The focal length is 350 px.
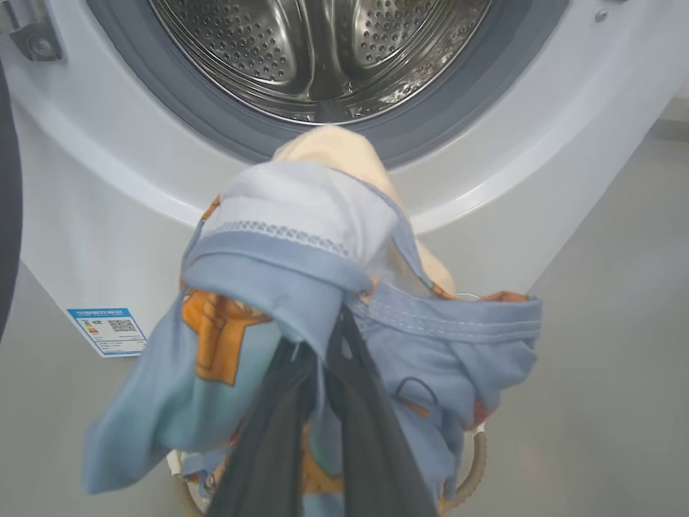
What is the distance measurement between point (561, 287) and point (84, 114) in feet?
2.438

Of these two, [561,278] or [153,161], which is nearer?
[153,161]

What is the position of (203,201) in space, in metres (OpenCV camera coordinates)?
(-0.126, -0.051, 0.311)

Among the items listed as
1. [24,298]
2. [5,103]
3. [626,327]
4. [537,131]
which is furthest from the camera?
[626,327]

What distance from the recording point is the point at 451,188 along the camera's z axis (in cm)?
35.1

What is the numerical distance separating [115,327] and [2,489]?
21.0cm

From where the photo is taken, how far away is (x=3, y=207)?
186mm

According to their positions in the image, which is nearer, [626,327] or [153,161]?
[153,161]

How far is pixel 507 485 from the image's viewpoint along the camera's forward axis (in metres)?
0.436

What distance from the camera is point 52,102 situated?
223 mm

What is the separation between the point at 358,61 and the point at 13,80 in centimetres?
45.2

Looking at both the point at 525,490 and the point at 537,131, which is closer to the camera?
the point at 537,131

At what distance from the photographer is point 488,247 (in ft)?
1.346

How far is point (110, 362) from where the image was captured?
0.474 meters

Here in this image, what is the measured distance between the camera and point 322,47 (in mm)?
520

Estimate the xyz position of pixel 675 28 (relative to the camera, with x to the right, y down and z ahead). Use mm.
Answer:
(241, -167, 250)

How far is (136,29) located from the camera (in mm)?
208

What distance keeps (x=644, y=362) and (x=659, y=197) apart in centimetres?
58.5

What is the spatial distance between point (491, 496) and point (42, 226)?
54.7 centimetres

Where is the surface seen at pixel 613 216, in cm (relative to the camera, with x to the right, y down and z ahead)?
(63.1, -9.9, 84.8)

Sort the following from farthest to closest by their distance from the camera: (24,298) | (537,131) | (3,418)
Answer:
(24,298) → (3,418) → (537,131)

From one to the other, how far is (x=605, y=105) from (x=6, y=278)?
0.449 meters

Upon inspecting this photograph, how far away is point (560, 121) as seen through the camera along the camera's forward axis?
30.8cm
